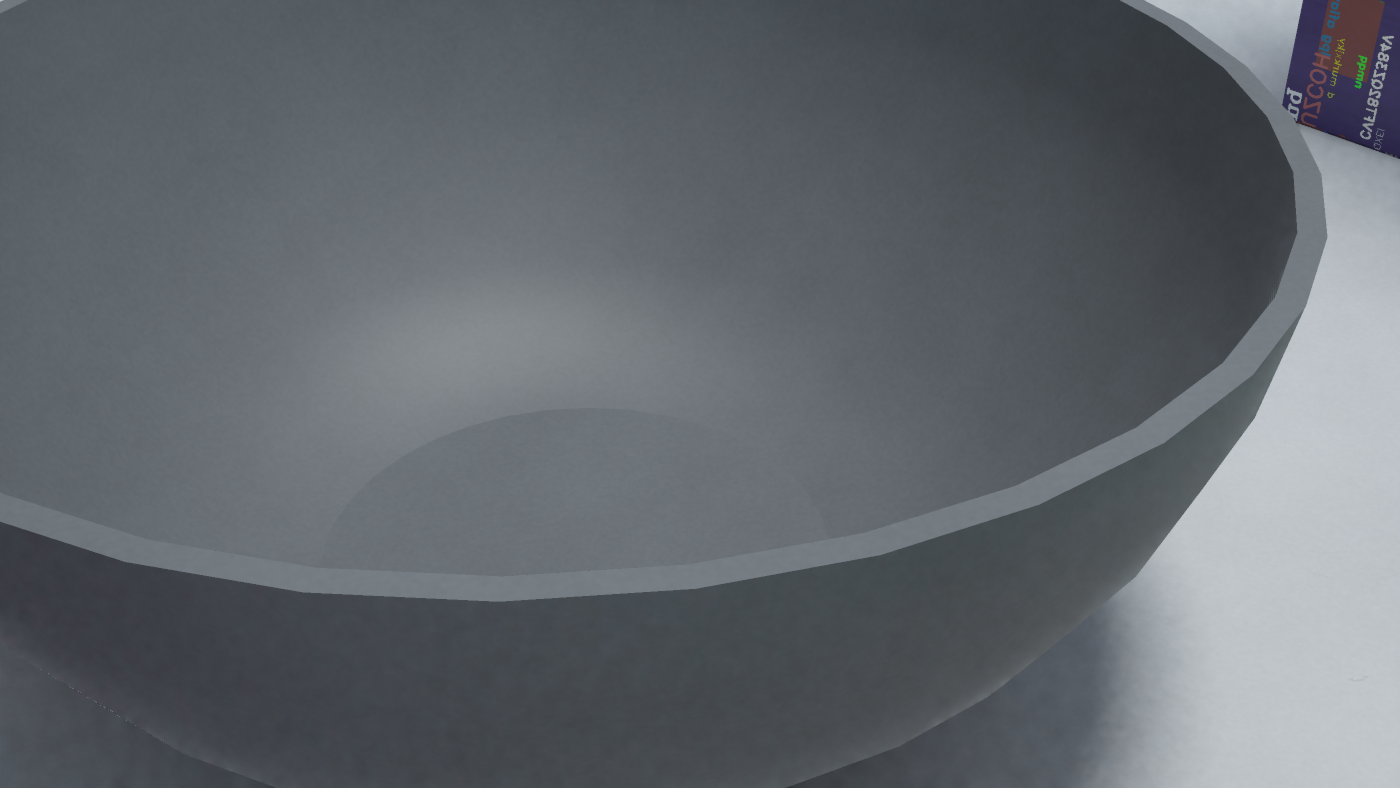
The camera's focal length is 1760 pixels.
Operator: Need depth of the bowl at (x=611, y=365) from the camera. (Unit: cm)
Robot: 27.5 cm
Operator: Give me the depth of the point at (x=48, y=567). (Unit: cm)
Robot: 14.3 cm
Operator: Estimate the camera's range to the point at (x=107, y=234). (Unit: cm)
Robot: 24.8 cm
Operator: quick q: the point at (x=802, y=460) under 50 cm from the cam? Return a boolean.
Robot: True
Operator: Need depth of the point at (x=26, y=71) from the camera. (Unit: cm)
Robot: 23.8 cm
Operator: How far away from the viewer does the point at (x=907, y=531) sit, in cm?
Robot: 14.1 cm
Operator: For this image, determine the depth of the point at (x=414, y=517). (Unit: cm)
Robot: 24.6 cm
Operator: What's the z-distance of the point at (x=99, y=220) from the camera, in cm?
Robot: 24.7 cm
